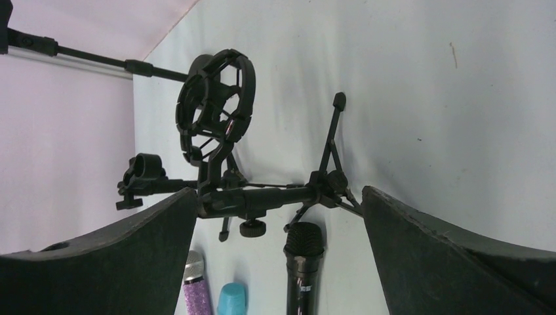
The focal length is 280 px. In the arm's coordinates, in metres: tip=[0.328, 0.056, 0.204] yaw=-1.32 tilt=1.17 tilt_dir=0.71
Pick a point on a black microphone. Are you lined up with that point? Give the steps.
Black microphone: at (303, 249)
Where the gripper would land if lowered vertically: (415, 187)
Error right in the picture: about -0.117 m
Error up in the picture: about -0.073 m
Picture right, in the arm's axes = (cos(yaw), sin(yaw)) = (cos(-1.32), sin(-1.32)) = (0.248, -0.969)
Picture up, in the arm's axes = (-sin(yaw), cos(yaw)) = (0.969, 0.248)
Move = error right * picture right + error up * picture up = -0.117 * (0.248, -0.969) + (-0.073) * (0.969, 0.248) = (-0.100, 0.095) m
Target = tip + move = (0.328, 0.056) + (-0.100, 0.095) = (0.228, 0.151) m
Length of the move = sqrt((-0.100)^2 + 0.095^2) = 0.138 m
Lined up (within 0.02 m)? 0.138 >= 0.02, so no
